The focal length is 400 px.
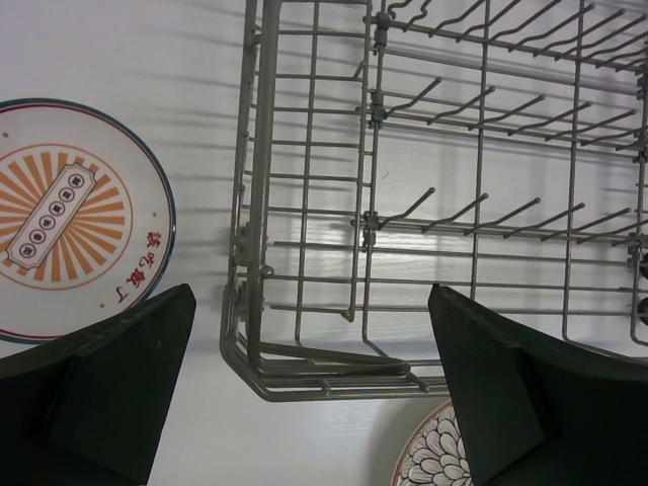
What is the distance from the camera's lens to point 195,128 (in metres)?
0.360

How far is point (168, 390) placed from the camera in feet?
0.411

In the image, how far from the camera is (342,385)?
0.812 ft

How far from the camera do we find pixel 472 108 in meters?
0.410

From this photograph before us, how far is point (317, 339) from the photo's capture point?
38.3 centimetres

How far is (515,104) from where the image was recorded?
0.422 metres

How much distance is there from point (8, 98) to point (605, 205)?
0.603 m

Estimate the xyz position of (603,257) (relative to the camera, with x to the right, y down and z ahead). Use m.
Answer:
(0.315, 0.017, 0.448)

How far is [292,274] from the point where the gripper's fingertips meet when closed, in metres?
0.223

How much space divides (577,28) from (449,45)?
0.158 m

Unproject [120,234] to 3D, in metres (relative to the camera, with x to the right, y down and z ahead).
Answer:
(-0.178, -0.007, 0.338)

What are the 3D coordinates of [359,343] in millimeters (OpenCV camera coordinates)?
(32, 100, 393)

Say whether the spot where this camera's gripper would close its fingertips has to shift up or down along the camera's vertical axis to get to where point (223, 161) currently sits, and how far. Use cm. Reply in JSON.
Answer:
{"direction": "up", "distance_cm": 9.4}

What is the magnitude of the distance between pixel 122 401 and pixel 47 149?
1.022 ft

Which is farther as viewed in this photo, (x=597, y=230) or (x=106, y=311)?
(x=597, y=230)

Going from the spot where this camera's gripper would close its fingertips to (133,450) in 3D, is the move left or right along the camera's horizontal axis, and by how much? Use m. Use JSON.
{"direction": "left", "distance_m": 0.044}

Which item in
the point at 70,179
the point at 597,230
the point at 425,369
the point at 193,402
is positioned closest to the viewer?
the point at 70,179

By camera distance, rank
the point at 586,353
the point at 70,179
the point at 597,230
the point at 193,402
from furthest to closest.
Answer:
1. the point at 597,230
2. the point at 193,402
3. the point at 70,179
4. the point at 586,353

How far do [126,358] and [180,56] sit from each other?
33.7 cm

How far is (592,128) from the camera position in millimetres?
432

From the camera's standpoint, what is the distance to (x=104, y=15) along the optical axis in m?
0.343

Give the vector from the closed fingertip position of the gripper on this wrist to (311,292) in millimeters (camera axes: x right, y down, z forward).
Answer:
(-9, 28, 228)

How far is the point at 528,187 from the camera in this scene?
16.89 inches

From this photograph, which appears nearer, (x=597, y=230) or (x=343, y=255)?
(x=343, y=255)

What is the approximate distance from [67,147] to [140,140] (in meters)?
0.061

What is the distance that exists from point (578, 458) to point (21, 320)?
39.0cm

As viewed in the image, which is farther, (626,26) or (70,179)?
(626,26)
